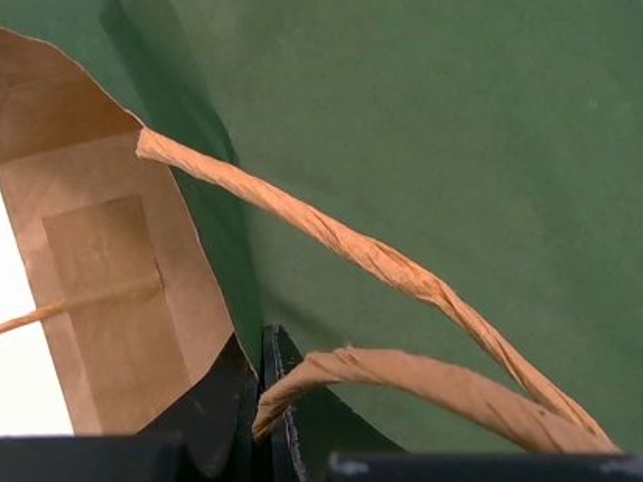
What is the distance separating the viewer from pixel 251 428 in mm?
87

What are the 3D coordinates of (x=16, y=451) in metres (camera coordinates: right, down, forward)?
(-0.017, 0.012, 0.033)

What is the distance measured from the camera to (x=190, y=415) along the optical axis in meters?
0.09

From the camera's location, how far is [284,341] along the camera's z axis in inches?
5.17

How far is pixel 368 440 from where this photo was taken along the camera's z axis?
0.08 meters

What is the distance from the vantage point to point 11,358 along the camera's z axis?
11.89 inches

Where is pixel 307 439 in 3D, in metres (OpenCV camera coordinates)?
(-0.002, 0.026, 0.080)

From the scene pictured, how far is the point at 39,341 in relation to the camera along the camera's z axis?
304mm

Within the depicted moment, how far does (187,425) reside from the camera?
3.32 inches

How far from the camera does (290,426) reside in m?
0.09

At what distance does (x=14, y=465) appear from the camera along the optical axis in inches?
1.26
